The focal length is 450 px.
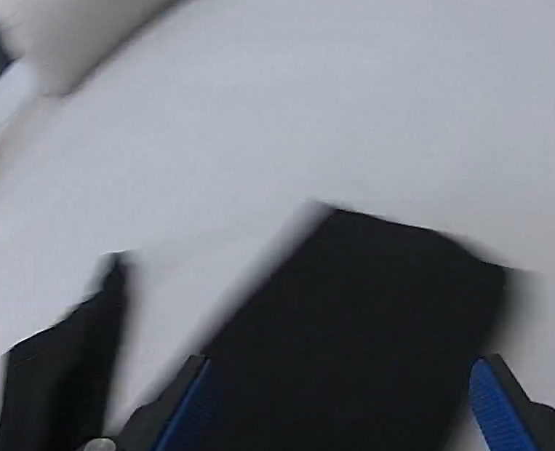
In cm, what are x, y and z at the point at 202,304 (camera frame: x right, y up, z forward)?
(-5.3, -5.4, 30.9)

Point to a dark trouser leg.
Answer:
(377, 289)

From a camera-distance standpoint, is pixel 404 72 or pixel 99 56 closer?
pixel 404 72

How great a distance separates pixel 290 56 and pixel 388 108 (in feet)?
0.604

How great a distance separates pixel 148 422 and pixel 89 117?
75.3cm

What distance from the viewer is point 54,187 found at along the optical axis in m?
0.628

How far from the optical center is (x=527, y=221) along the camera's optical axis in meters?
0.228

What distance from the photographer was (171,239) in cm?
37.7

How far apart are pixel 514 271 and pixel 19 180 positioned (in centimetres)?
85.8

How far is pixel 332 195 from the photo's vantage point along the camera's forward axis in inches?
12.32

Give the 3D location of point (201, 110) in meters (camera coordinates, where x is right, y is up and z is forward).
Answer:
(-0.089, 0.132, 0.507)

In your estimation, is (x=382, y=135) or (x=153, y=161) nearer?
(x=382, y=135)

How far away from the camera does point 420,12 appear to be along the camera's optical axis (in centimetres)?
42.4

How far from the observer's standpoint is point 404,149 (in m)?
0.311

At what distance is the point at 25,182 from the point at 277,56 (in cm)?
53.8

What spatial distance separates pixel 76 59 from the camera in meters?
0.869

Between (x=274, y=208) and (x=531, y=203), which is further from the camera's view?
(x=274, y=208)

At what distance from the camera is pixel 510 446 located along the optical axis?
8.1 cm
